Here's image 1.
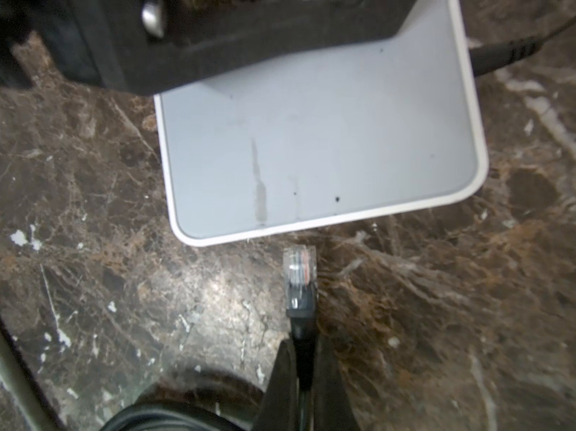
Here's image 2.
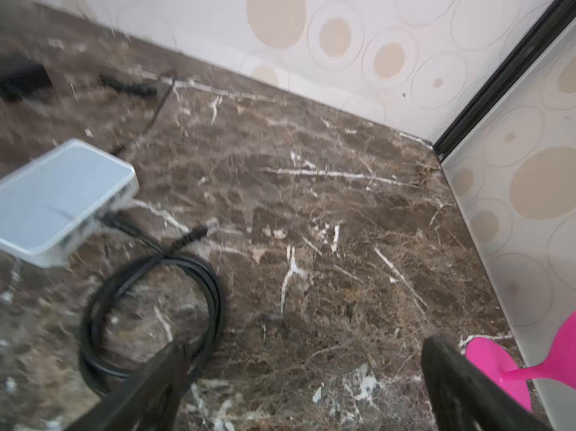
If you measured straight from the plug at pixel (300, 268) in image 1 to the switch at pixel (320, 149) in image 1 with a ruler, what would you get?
I'd say 0.04 metres.
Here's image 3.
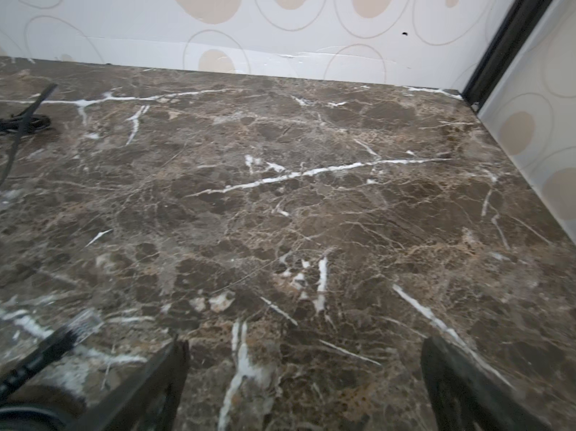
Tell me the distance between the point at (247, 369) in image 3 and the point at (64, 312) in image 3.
approx 0.12 metres
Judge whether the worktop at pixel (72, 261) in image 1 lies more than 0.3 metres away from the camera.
no
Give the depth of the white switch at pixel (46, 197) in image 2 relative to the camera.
0.22 metres, roughly.
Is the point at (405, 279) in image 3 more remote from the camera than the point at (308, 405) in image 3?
yes
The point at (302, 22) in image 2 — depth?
It's about 0.43 metres away.
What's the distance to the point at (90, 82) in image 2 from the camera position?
Approximately 0.34 metres.
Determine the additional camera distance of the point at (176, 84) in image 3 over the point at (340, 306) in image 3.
The gap is 0.17 metres.
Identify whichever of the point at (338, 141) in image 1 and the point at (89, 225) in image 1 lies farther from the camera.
The point at (89, 225) in image 1 is further.
